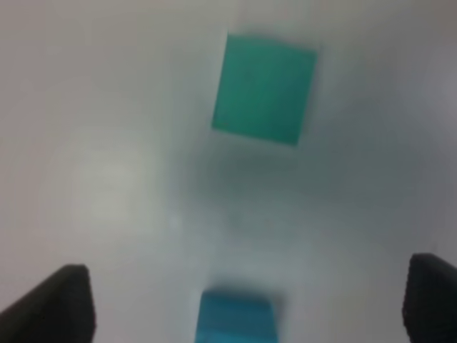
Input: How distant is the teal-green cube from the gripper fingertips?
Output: 11.6 cm.
